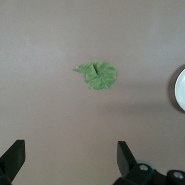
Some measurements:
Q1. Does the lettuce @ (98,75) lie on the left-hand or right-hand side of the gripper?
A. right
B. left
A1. A. right

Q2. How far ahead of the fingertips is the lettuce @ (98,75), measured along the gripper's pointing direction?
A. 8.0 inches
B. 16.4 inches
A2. B. 16.4 inches

